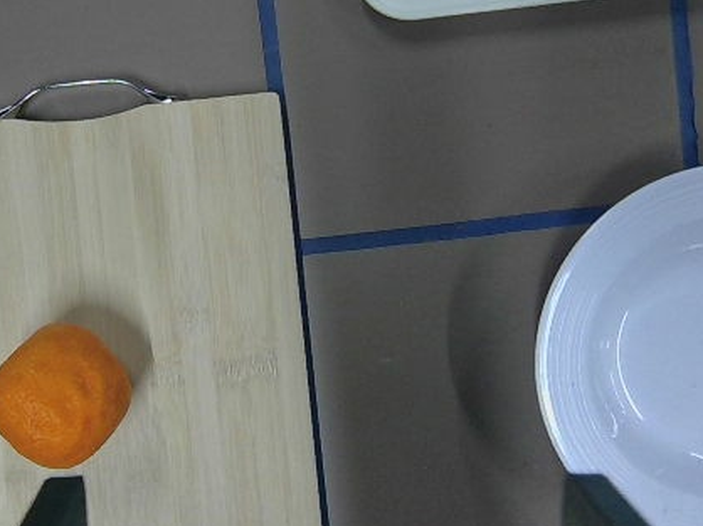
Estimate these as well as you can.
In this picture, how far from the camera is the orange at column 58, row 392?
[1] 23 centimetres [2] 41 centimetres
2
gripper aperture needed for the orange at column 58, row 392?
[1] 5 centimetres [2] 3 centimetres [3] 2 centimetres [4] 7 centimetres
4
